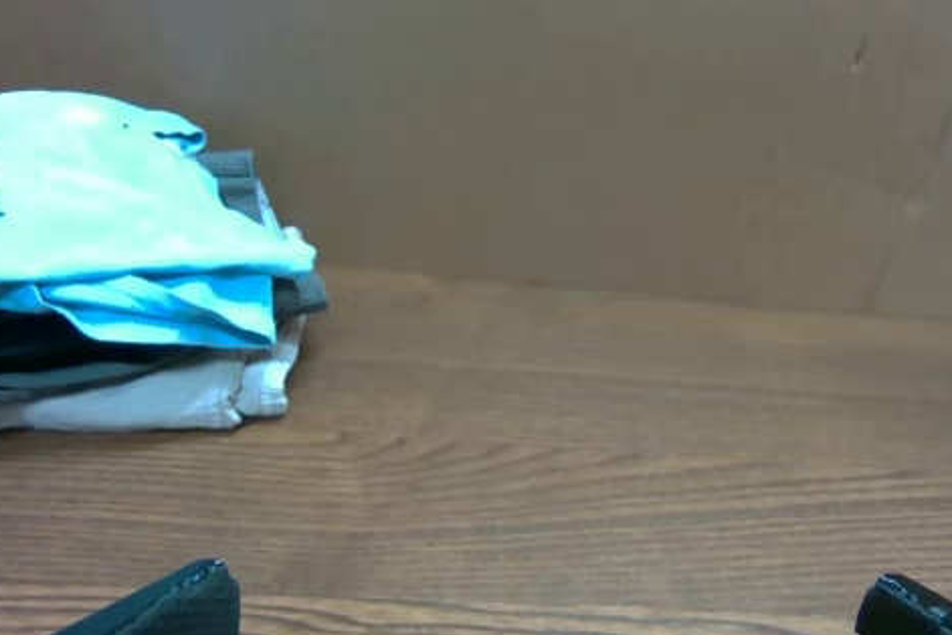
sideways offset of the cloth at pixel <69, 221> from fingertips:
239 mm to the left
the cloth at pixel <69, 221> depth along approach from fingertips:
247 mm
